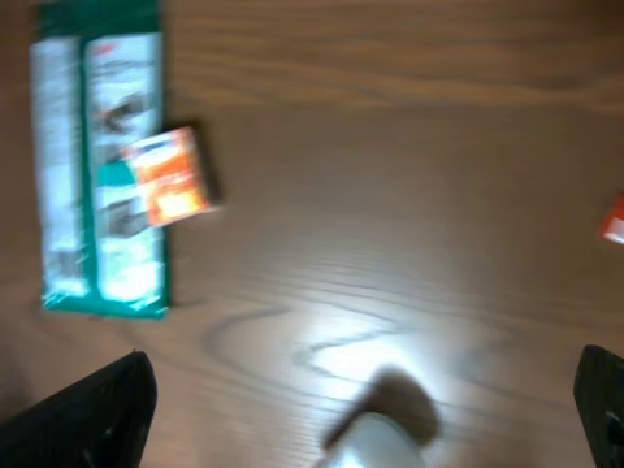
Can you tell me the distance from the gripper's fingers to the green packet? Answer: about 16.5 in
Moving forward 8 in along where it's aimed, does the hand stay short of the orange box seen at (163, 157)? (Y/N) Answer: Y
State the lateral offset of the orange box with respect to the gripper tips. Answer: 6.5 in left
